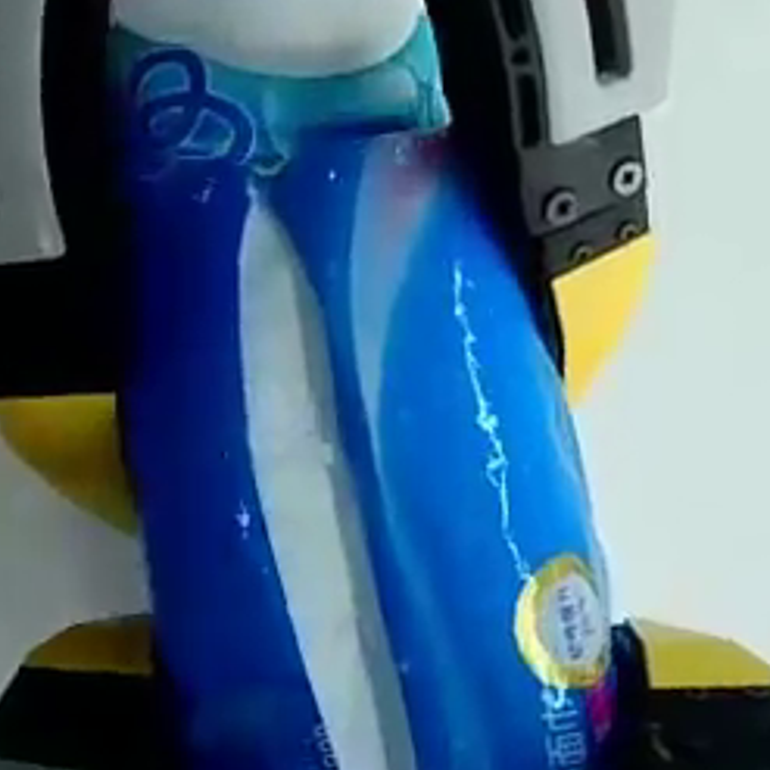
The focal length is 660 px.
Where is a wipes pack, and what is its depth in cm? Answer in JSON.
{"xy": [350, 437], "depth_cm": 8.5}
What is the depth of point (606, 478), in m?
0.173
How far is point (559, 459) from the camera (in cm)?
9.1
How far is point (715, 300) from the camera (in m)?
0.198
